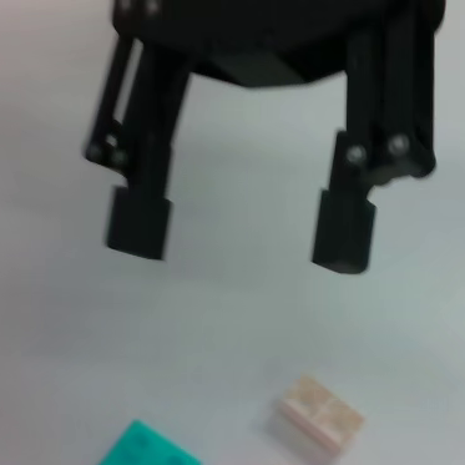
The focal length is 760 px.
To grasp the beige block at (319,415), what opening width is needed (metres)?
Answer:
0.019 m
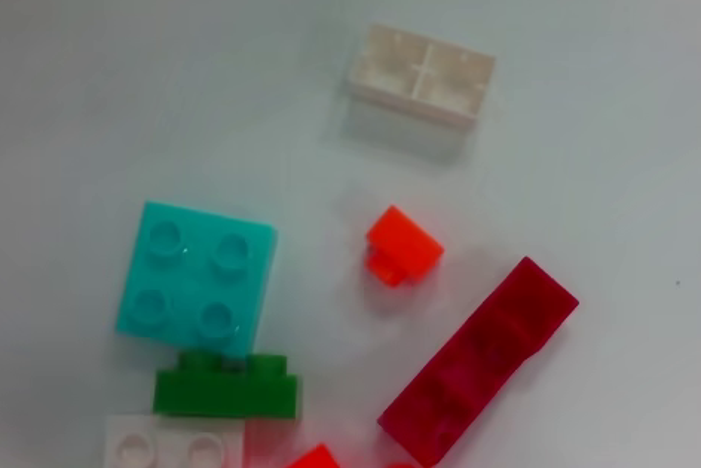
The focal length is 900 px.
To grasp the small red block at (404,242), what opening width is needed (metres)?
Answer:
0.016 m
